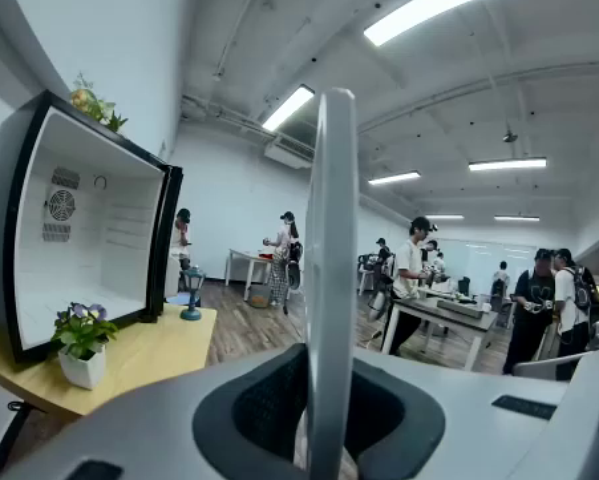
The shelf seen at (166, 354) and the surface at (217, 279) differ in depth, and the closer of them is the shelf seen at (166, 354).
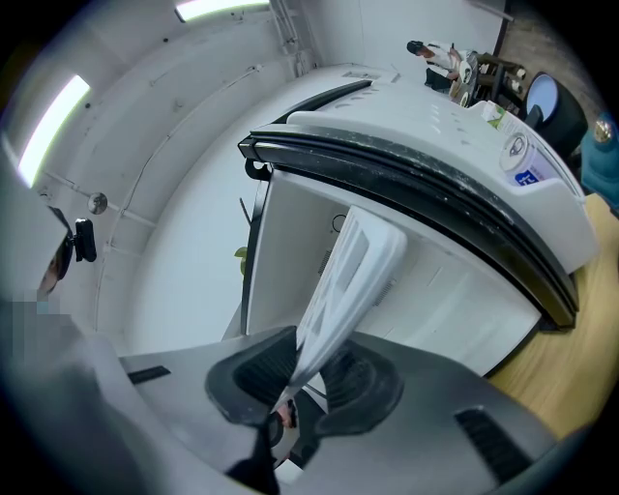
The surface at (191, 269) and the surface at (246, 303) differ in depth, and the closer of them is the surface at (246, 303).
